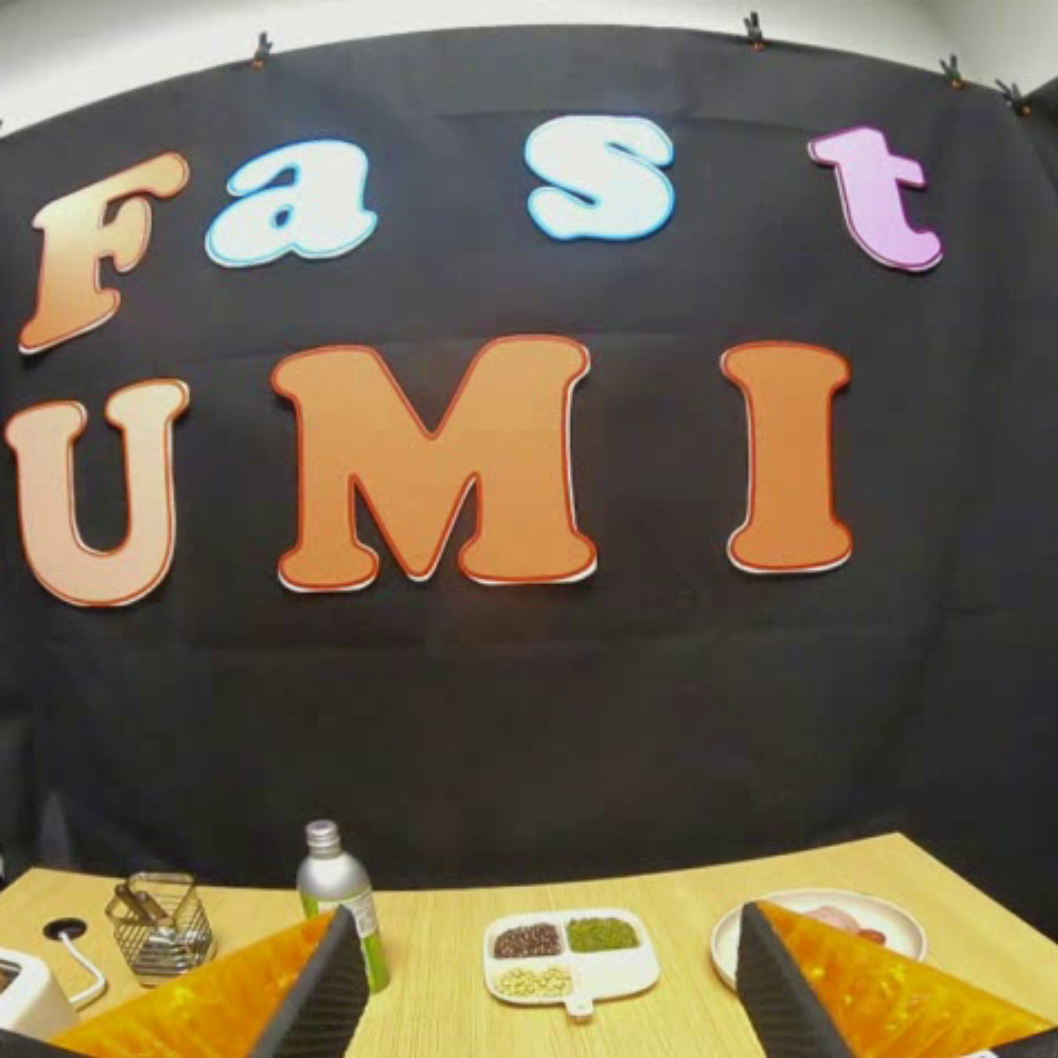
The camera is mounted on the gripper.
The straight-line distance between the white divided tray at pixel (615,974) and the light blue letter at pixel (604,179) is 39.0in.
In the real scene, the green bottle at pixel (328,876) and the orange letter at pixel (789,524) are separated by 25.3in, point to point.
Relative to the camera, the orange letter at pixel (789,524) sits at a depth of 31.7in.
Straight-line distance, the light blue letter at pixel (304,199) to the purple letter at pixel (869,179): 29.0in.
